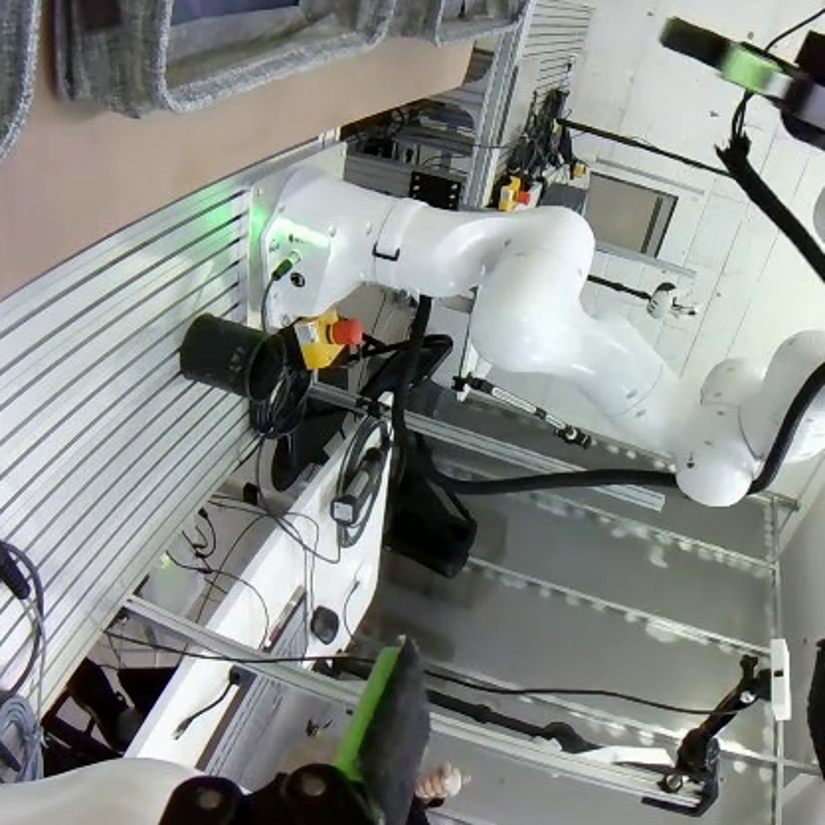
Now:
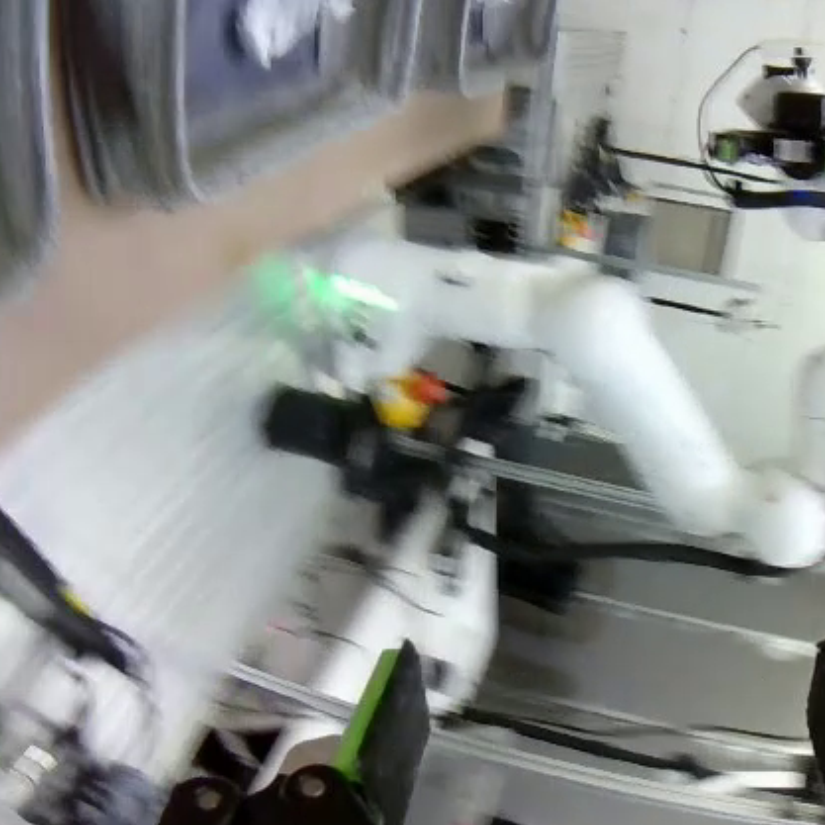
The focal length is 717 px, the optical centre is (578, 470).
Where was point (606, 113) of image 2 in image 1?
[563, 86]
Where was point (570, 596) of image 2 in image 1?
[461, 560]
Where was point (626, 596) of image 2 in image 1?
[515, 565]
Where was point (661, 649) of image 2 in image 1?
[546, 621]
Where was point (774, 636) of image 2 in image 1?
[660, 618]
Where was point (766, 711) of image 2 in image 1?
[646, 684]
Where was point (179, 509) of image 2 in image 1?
[90, 429]
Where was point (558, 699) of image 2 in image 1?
[440, 661]
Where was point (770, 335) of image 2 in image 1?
[688, 323]
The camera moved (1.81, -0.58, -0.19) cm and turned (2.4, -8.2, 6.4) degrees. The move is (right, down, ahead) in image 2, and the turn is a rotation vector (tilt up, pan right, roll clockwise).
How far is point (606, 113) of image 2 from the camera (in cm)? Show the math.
Match in image 1: (563, 86)
Lens distortion: too large to triangulate
Depth ≈ 227.2 cm
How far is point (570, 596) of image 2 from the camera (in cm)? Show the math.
Match in image 1: (461, 560)
Lens distortion: small
With the camera's turn undone = (461, 560) rotated by (-2.4, 8.2, -6.4) degrees = (576, 596)
Parallax in x = 576 - 570 = 6 px, too small to triangulate
Depth ≈ 291.8 cm
